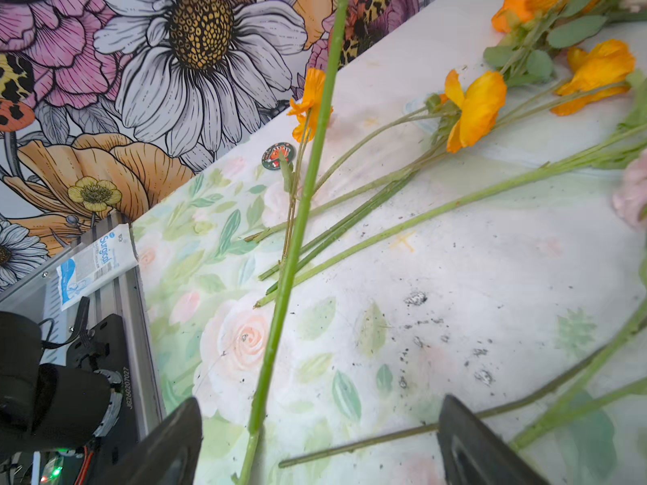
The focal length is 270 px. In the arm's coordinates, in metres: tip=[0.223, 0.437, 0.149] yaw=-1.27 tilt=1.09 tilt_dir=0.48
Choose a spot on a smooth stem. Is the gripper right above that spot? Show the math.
Smooth stem: at (568, 376)
Where the gripper would land: (373, 433)
Gap right in the picture ≈ 0.133 m
Gap up in the picture ≈ 0.027 m
Picture right, in the arm's axes = (cos(yaw), sin(yaw)) = (cos(-1.27), sin(-1.27)) = (0.296, -0.955)
Picture up, in the arm's axes = (-sin(yaw), cos(yaw)) = (0.955, 0.296)
Move = gap right × picture right + gap up × picture up = 0.133 × (0.296, -0.955) + 0.027 × (0.955, 0.296) = (0.065, -0.119) m
Target = tip + move = (0.223, 0.437) + (0.065, -0.119) = (0.288, 0.318) m
Distance to move = √(0.065² + (-0.119)²) = 0.136 m
Lined up (within 0.02 m)? 0.136 ≥ 0.02, so no
